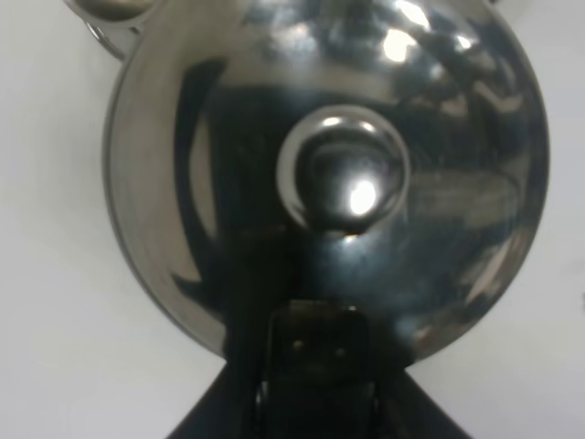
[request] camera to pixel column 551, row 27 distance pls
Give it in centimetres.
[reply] 18.3 centimetres.
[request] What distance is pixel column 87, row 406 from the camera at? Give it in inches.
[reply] Roughly 13.3 inches.
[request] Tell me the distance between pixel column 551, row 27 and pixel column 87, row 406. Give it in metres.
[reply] Best guess: 0.313 metres.
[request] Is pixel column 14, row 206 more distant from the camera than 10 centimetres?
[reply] Yep
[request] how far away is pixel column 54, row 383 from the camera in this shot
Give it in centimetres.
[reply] The depth is 34.5 centimetres.
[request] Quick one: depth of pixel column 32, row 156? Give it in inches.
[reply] I'd say 12.0 inches.
